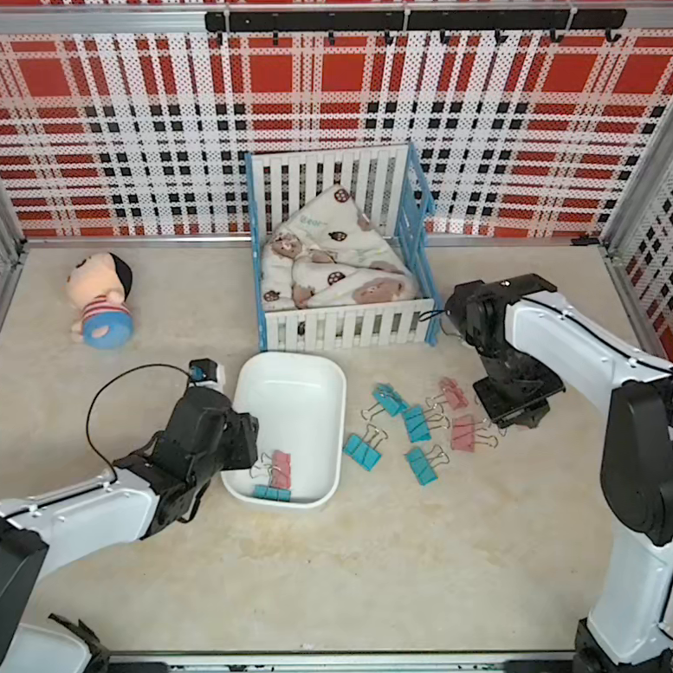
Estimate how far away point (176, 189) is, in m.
1.211
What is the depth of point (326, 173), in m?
1.116
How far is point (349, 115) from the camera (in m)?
1.085
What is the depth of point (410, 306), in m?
1.014
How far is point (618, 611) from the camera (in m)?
0.619
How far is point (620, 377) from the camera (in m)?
0.542
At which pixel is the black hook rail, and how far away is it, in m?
(559, 24), 0.899 m
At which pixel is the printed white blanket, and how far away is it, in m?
(328, 255), 1.185 m
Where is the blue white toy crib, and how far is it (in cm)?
(344, 257), 117.5 cm
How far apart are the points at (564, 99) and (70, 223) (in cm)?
93.4
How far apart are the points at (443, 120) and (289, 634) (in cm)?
83.1
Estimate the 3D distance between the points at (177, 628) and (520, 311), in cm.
57.6
